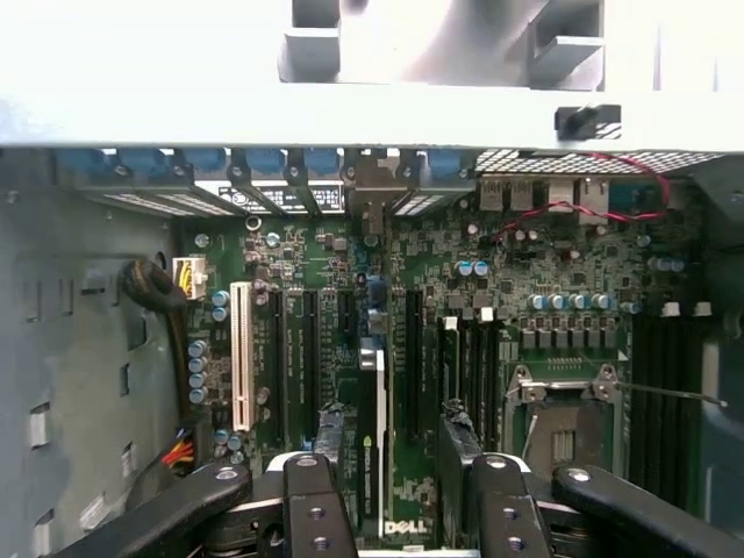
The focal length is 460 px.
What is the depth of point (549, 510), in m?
0.091
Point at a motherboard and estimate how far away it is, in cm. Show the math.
Pixel: (484, 310)
Opposite edges: (191, 384), (632, 348)
Apparent size = sqrt((632 - 191)^2 + (384 - 348)^2) = 442 px
Actual size ≈ 27.1 cm
Depth = focal length * actual size / apparent size = 460 * 27.1 / 442 = 28.2 cm
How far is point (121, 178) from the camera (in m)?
0.161
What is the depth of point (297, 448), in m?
0.278
